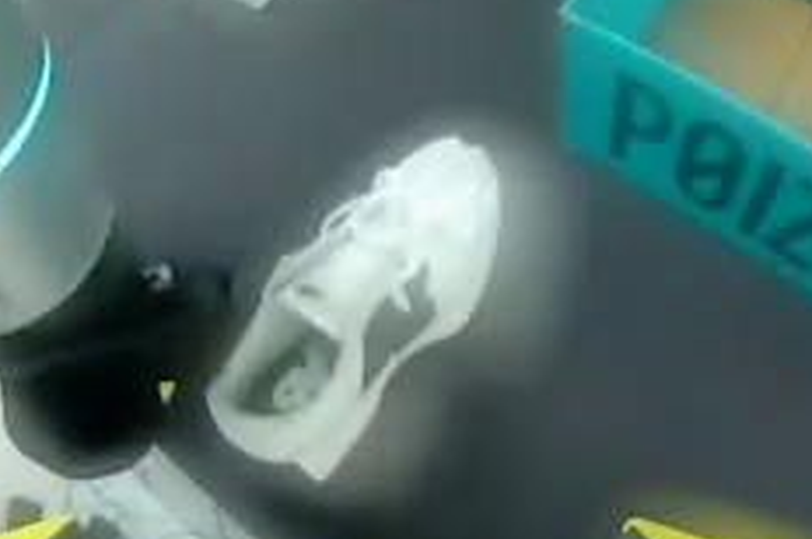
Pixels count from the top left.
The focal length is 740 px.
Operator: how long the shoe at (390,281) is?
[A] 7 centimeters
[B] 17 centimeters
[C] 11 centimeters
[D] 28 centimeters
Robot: [D] 28 centimeters
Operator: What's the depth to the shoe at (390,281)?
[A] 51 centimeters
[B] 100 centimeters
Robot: [A] 51 centimeters
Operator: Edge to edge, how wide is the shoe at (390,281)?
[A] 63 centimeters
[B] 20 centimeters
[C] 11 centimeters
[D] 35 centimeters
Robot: [C] 11 centimeters
